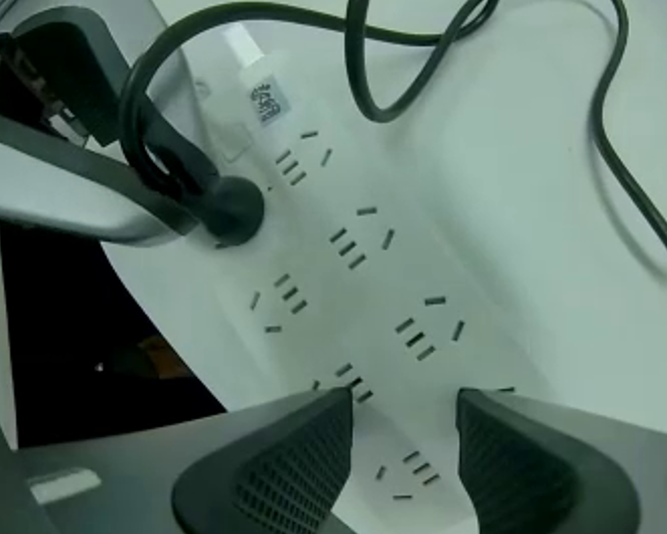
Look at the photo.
distance pixel (232,309) and the power strip seen at (361,248)
[cm] A rough figure will do. Spell it out.
=> six centimetres
Please tell me the depth of pixel (291,289) as seen from the camera. [cm] A rough figure will do. Spell it out.
=> twelve centimetres
what depth is pixel (303,190) at
[cm] A rough figure will do. Spell it out.
=> twelve centimetres
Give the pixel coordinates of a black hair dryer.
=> black hair dryer not visible
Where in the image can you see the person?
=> not found
distance pixel (341,146) and the plug seen at (234,214)
[cm] A rough figure will do. Spell it out.
=> five centimetres
